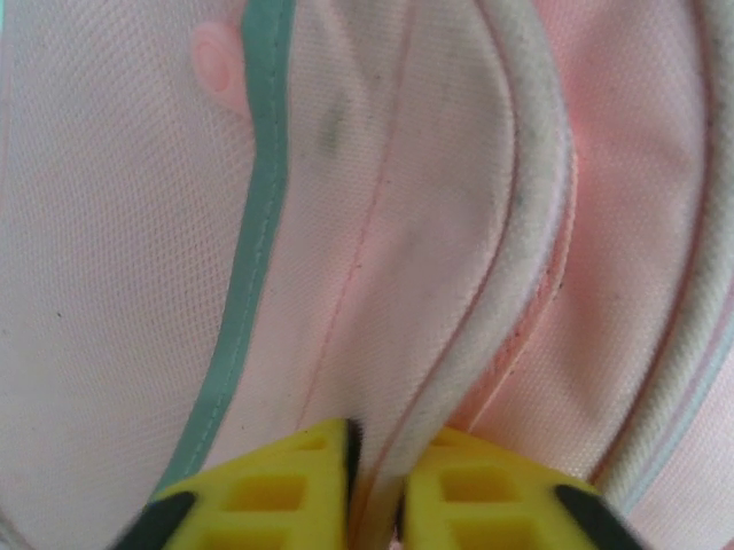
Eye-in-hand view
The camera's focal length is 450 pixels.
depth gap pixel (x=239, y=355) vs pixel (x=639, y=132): 4 cm
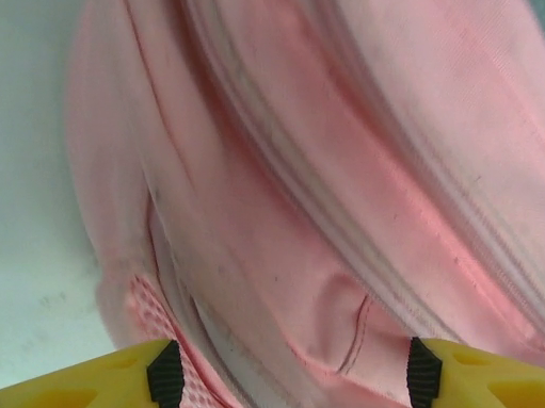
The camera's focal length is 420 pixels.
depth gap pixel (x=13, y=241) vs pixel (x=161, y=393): 6 cm
